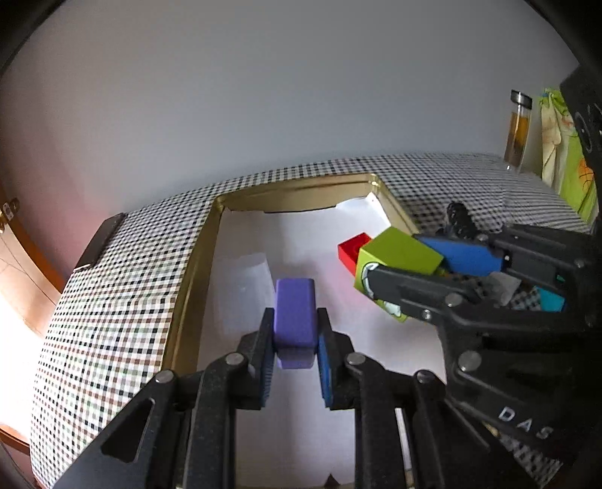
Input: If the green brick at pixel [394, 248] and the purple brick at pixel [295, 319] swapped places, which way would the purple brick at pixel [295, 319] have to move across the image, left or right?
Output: right
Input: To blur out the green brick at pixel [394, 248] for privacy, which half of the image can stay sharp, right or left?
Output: left
